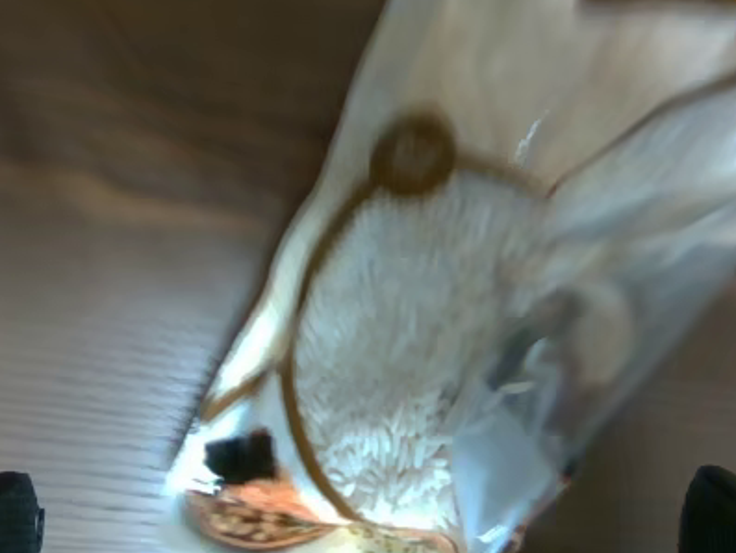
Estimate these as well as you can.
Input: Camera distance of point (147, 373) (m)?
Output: Close to 0.157 m.
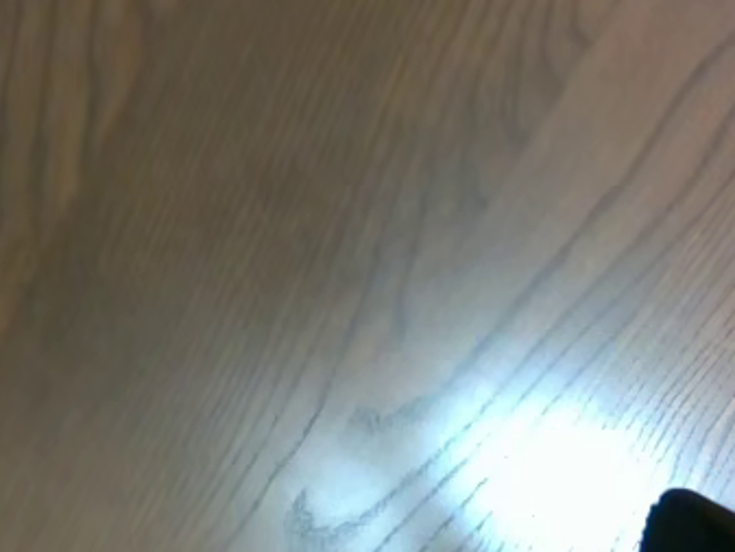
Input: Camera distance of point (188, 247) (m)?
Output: Close to 0.348 m.
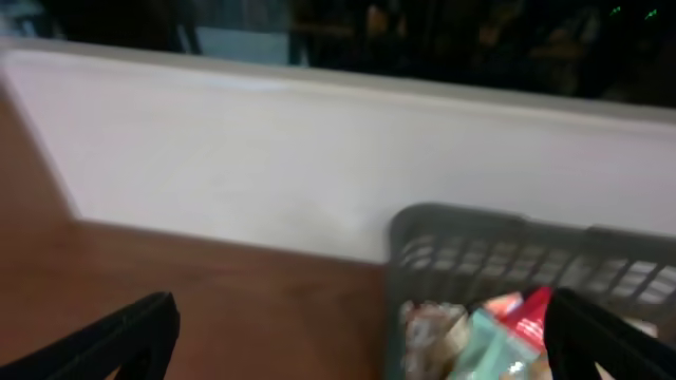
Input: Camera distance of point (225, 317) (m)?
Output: Close to 0.604 m.
